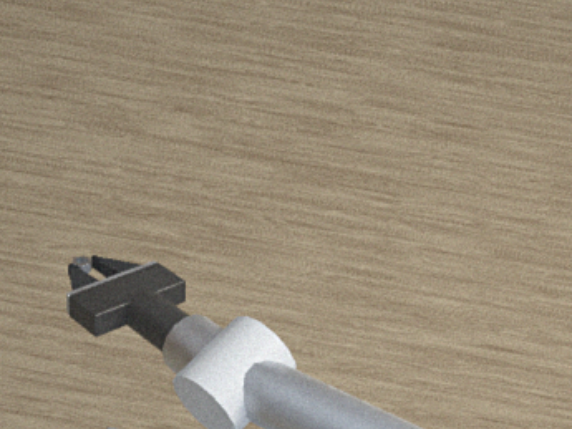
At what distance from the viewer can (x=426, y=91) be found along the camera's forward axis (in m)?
2.44

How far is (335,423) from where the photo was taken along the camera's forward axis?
1016 millimetres

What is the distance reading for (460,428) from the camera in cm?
204.7

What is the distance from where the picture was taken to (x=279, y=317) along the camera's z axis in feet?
7.00

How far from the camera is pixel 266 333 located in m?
1.09

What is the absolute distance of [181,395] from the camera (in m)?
1.10

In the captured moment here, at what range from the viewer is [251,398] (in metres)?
1.06
